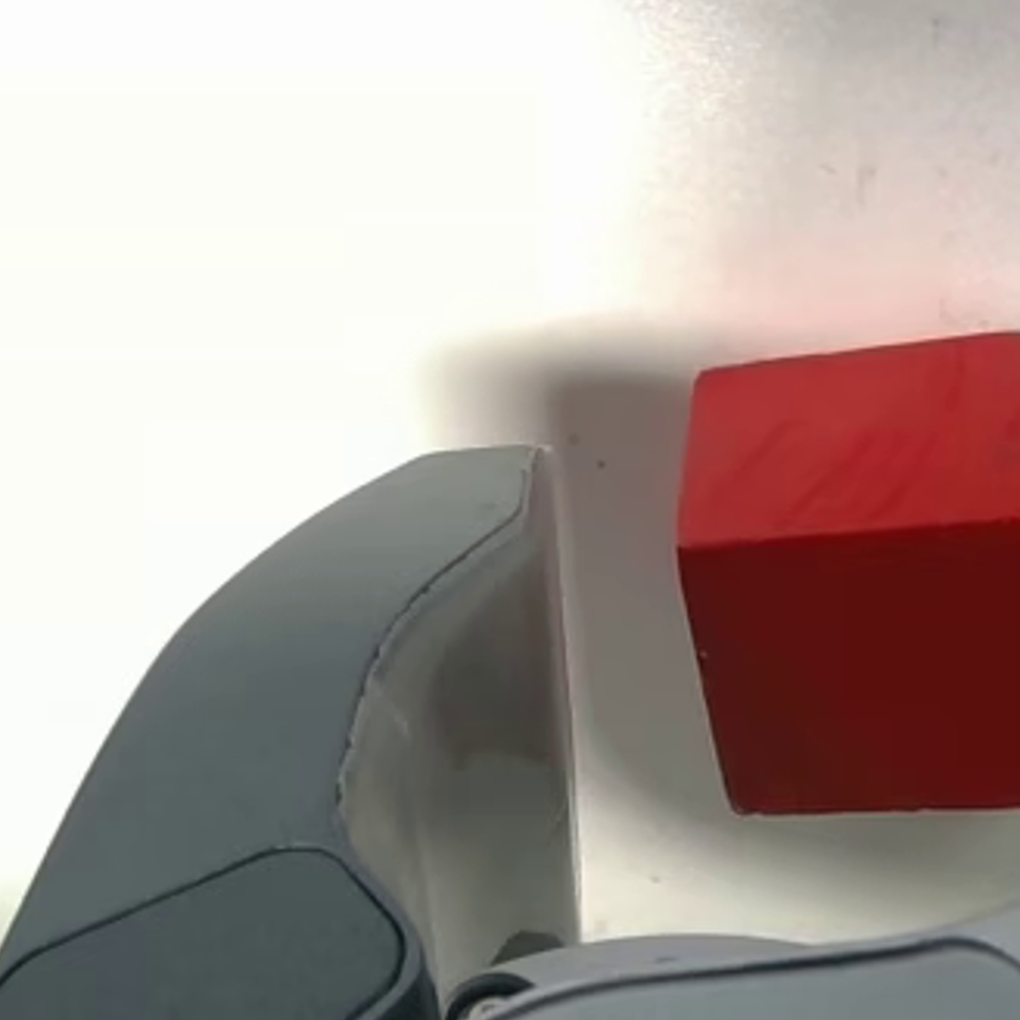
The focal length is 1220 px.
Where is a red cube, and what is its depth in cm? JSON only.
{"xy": [887, 511], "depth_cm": 11.8}
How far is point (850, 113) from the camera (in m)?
0.13
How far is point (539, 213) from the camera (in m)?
0.15
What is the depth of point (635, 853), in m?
0.21
